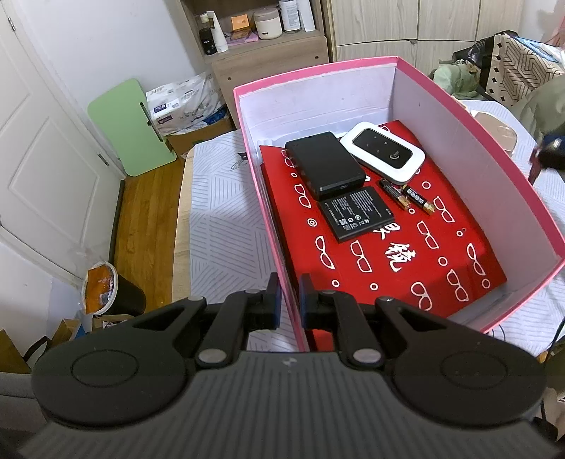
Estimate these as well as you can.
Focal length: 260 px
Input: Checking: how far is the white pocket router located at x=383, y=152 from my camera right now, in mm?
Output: 286mm
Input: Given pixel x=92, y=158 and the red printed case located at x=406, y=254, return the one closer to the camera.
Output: The red printed case located at x=406, y=254
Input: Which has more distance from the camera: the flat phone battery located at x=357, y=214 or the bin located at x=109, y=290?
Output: The bin
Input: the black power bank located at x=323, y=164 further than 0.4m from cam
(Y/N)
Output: N
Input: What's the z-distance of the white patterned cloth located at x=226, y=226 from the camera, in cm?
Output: 29.4cm
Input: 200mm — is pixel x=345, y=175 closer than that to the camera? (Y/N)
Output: N
